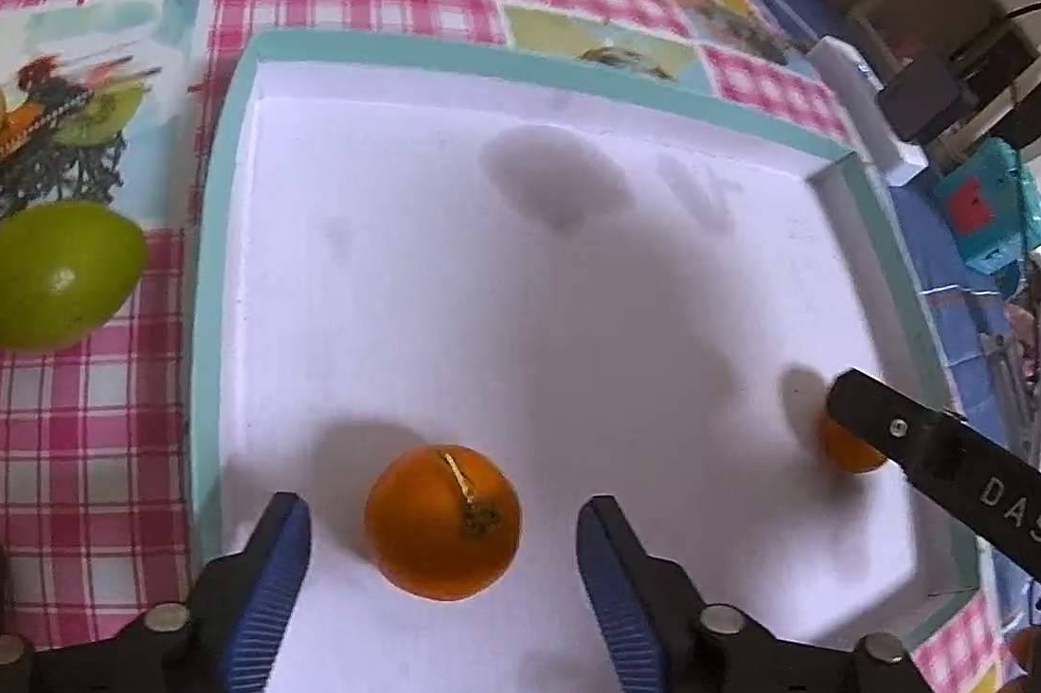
Input: Considering only width, is the orange at (440, 511) too wide to pass between fingers opened to 0.6 inches?
Output: yes
Input: in the photo, does the white tray at (594, 276) have to go down or up to get to the orange at (440, 511)?
Output: down
Input: hey, quick one: if someone slid the orange at (440, 511) over to the white tray at (594, 276), would it be getting closer to the camera or farther from it?
Output: farther
